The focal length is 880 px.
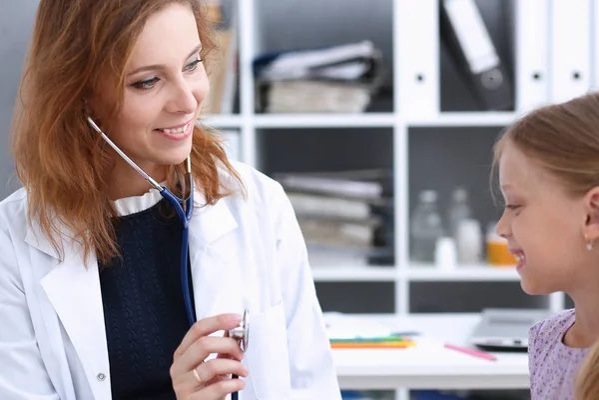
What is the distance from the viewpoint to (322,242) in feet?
8.76

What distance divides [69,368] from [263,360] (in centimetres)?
30

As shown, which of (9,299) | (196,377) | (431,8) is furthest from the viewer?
(431,8)

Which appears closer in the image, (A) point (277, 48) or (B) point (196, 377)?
(B) point (196, 377)

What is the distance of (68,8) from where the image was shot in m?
1.32

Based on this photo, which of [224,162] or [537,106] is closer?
[537,106]

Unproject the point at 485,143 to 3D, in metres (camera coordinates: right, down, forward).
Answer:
(0.63, -0.19, 2.99)

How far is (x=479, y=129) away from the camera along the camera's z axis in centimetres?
301

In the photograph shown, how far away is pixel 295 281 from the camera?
58.3 inches

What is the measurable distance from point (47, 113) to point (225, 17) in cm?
143

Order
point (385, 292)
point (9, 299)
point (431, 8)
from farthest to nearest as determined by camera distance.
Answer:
1. point (385, 292)
2. point (431, 8)
3. point (9, 299)

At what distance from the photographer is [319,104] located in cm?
265

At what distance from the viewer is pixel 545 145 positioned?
44.6 inches

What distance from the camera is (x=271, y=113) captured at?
2.69 meters

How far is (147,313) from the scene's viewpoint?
1.41 meters

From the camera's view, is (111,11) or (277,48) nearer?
(111,11)

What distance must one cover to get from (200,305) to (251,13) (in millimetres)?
1415

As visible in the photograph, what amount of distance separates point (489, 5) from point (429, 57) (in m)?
0.47

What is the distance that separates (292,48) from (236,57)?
38 cm

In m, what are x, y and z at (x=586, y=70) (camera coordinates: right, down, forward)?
(0.83, -0.37, 2.55)

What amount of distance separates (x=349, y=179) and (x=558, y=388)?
60.5 inches

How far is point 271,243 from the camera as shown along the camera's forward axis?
1.47 meters

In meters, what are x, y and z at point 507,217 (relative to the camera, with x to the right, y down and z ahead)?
(0.28, 0.02, 1.18)
